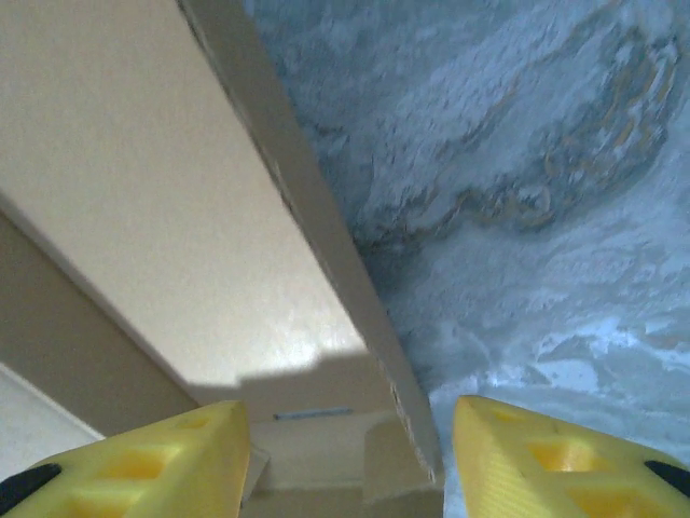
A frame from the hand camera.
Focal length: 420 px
> Need depth of the spot at (590, 266) from the camera.
Around 21.8 cm.
> Distance, the spot at (418, 275) to the spot at (179, 92)?
Around 15.4 cm.
> Given 10 cm, is the spot at (635, 113) nearer the camera than that?
No.
> How far away from the viewer does the spot at (418, 275) sit?
Around 24.3 cm.
